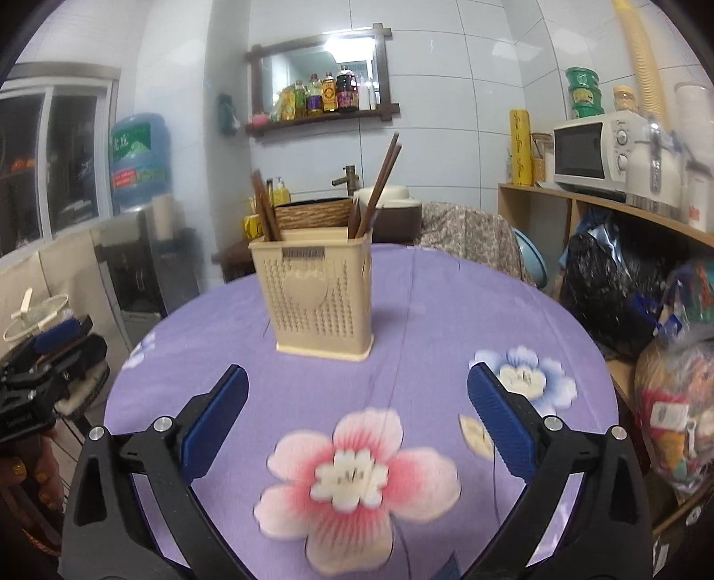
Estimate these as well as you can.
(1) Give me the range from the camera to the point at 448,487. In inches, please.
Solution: I'd estimate 6.7in.
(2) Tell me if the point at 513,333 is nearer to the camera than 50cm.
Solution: Yep.
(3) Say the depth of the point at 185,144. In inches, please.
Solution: Looks like 34.7in.
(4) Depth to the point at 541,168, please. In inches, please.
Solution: Approximately 35.7in.
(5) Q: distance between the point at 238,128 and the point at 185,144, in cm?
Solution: Close to 25.6cm.
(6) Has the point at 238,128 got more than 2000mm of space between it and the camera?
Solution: Nope.
